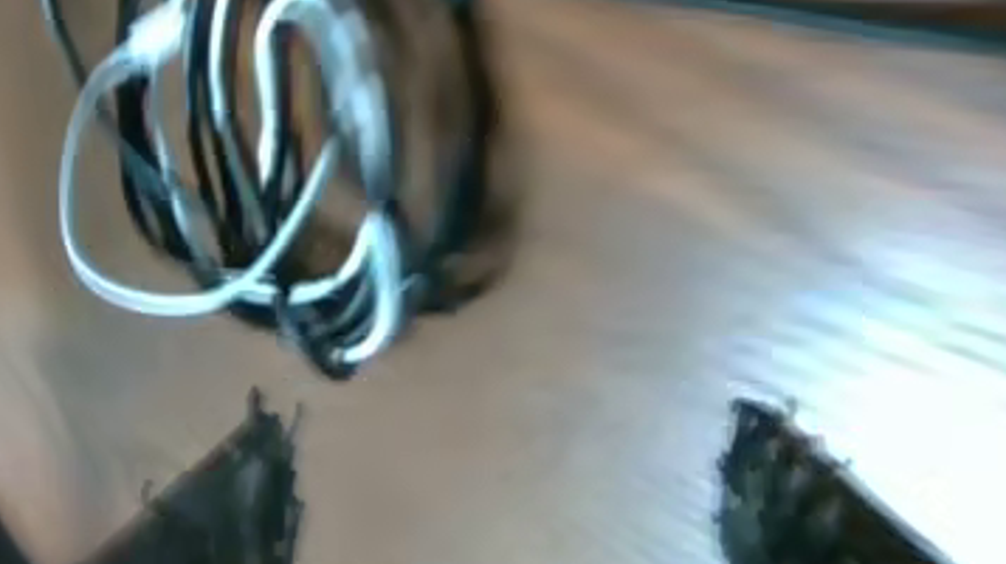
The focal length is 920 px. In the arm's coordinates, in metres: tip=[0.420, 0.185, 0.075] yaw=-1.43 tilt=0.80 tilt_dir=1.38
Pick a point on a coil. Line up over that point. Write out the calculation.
Coil: pixel (263, 125)
Where the gripper would land: (843, 305)
Error right in the image ≈ -0.174 m
Error up in the image ≈ 0.012 m
Image right, in the arm's axes = (cos(yaw), sin(yaw)) = (cos(-1.43), sin(-1.43)) = (0.140, -0.990)
Image up, in the arm's axes = (-sin(yaw), cos(yaw)) = (0.990, 0.140)
Move = error right × image right + error up × image up = -0.174 × (0.140, -0.990) + 0.012 × (0.990, 0.140) = (-0.012, 0.174) m
Target = tip + move = (0.420, 0.185) + (-0.012, 0.174) = (0.408, 0.359) m
Distance to move = √((-0.012)² + 0.174²) = 0.174 m
Already lined up (within 0.02 m)? 0.174 ≥ 0.02, so no
